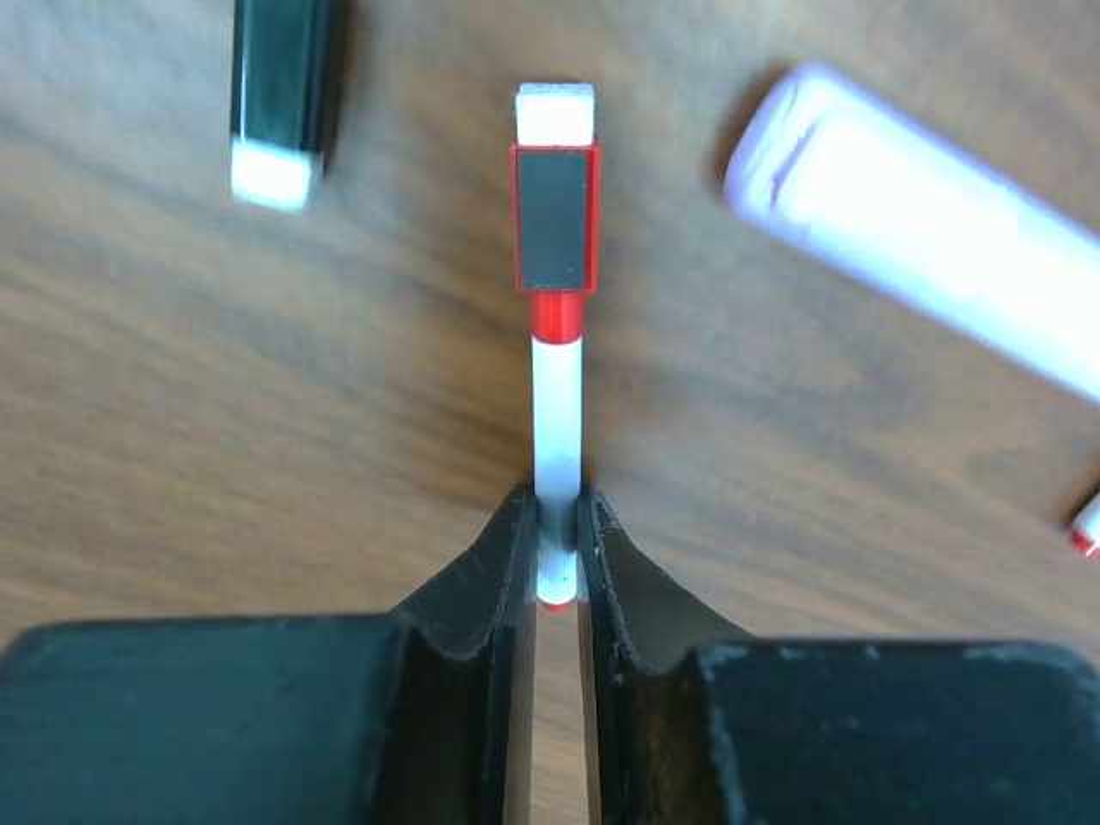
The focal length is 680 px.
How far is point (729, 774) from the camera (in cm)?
3.0
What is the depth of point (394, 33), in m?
0.10
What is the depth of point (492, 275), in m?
0.12
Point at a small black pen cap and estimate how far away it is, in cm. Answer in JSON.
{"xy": [287, 42], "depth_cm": 9.1}
